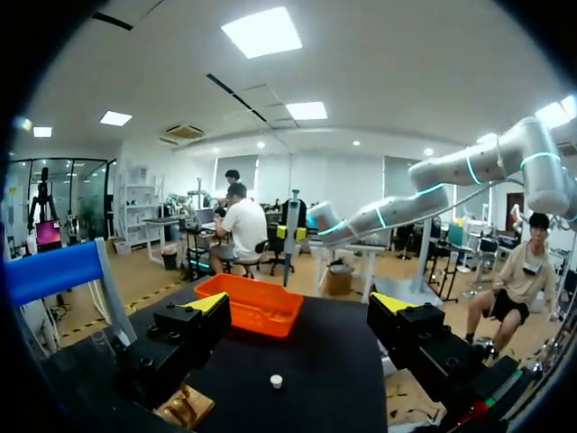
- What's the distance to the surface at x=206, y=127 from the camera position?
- 10.8 ft.
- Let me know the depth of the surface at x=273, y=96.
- 7.6 ft.
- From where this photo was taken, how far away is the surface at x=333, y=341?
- 1.4 ft.
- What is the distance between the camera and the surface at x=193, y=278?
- 7.0 ft.
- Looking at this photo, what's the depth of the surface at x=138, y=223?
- 10.7 ft.
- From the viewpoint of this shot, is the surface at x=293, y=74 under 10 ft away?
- Yep.
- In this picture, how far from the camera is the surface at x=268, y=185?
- 18.1 ft.
